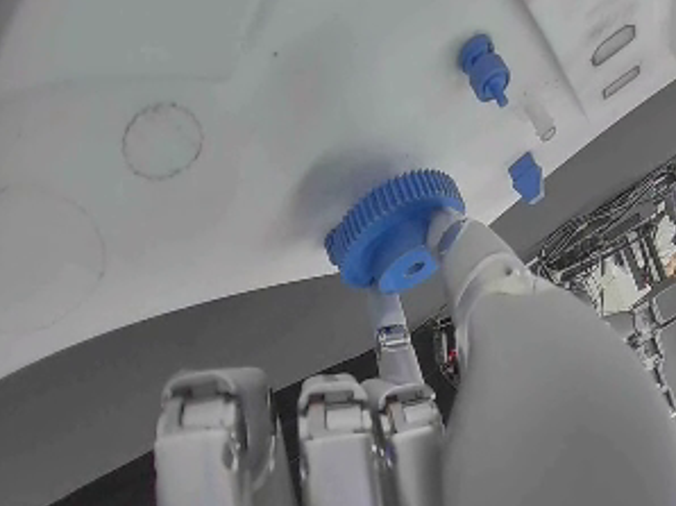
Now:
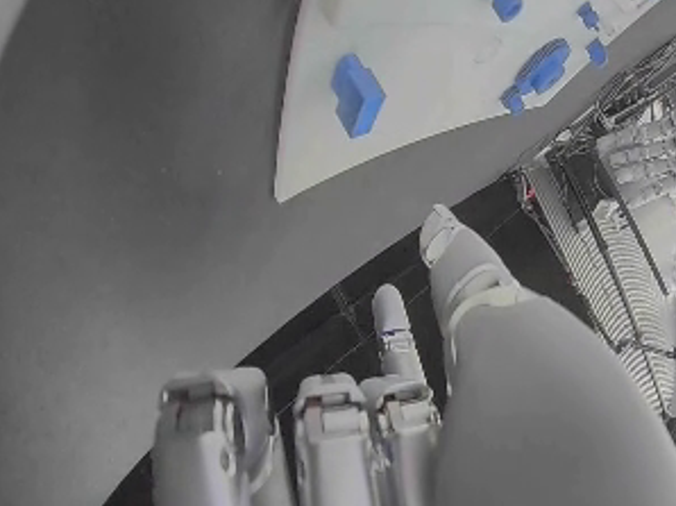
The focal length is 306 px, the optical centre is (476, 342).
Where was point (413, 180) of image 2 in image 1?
[218, 357]
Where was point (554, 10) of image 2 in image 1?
[359, 15]
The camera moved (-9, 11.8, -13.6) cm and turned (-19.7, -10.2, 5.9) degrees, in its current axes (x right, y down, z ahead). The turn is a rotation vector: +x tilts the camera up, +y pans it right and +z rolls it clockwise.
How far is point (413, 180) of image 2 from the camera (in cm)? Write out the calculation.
In image 1: (218, 357)
Lens distortion: too large to triangulate
Depth: about 35.3 cm
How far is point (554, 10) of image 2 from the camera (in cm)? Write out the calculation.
In image 1: (359, 15)
Lens distortion: too large to triangulate
Depth: about 17.6 cm
